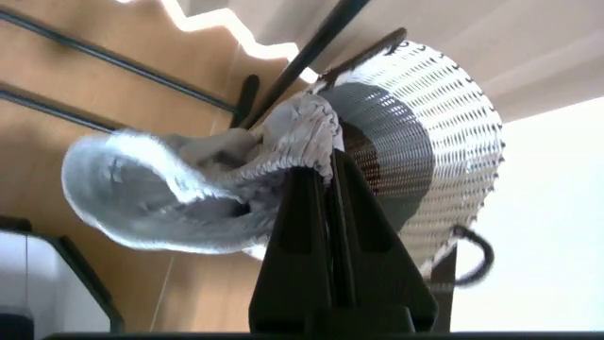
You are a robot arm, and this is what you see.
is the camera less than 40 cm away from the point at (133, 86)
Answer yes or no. No
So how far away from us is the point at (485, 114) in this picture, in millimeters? I'd say 582 mm.
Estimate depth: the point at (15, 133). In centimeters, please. Somewhere near 61.1 cm.
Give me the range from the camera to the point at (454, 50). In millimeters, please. Around 724 mm.
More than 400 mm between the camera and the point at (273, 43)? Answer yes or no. Yes
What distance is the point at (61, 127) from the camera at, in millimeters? Approximately 645 mm.
